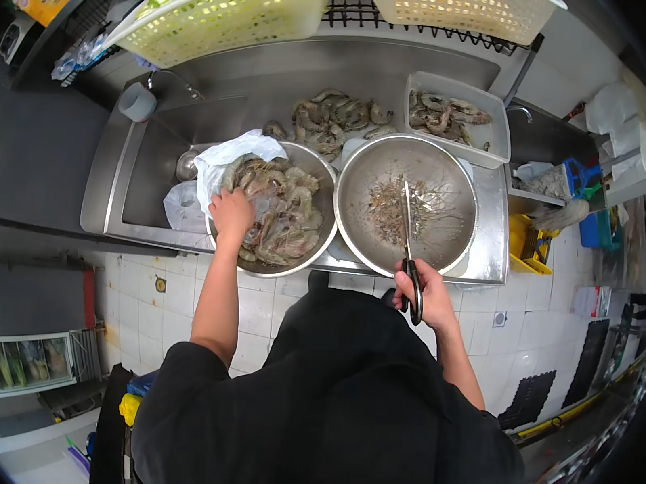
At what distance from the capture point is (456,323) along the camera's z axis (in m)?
0.36

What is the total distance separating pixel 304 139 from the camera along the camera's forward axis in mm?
696

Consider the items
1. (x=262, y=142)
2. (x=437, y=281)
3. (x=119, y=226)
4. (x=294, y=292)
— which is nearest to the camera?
(x=437, y=281)

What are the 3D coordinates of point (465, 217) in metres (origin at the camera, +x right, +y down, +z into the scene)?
(0.339, -0.056, 0.518)

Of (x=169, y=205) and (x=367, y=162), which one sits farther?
(x=169, y=205)

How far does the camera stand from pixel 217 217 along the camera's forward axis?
0.50 meters

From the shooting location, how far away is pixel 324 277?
57.40 inches

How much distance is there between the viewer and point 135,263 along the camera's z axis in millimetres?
1667

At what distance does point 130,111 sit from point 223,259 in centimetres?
88.8

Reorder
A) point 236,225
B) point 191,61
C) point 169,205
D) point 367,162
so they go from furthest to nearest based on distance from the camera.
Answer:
1. point 169,205
2. point 191,61
3. point 367,162
4. point 236,225

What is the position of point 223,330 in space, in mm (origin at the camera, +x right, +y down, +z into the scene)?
(-175, 160, 399)

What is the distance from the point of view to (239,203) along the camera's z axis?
0.49 metres

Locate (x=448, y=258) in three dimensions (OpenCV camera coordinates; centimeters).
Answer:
(27.9, 3.8, 50.2)

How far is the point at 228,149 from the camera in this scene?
0.54 meters

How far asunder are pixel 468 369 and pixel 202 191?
0.69 m

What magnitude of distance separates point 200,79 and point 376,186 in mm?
812

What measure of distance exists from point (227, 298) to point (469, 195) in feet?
1.87

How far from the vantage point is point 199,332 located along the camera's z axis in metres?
0.38

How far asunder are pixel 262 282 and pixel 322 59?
4.349ft

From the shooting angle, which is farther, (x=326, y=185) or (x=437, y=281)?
(x=326, y=185)

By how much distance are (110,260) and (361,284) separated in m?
2.28

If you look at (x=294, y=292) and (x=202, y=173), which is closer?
(x=202, y=173)

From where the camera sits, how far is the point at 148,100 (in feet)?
2.39
